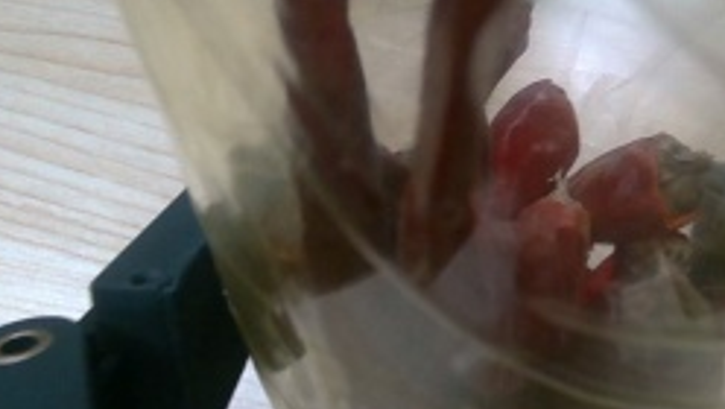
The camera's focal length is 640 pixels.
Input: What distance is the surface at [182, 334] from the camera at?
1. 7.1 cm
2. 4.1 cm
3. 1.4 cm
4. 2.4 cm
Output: 1
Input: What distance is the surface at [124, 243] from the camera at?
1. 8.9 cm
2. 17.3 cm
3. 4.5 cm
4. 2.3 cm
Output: 2
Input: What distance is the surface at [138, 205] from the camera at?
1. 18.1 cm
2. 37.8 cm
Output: 1
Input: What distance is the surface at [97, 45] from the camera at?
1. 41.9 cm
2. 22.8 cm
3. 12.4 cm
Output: 2
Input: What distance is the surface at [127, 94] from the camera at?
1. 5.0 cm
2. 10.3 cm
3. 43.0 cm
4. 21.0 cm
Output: 4
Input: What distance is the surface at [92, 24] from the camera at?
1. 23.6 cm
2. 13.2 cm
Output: 1
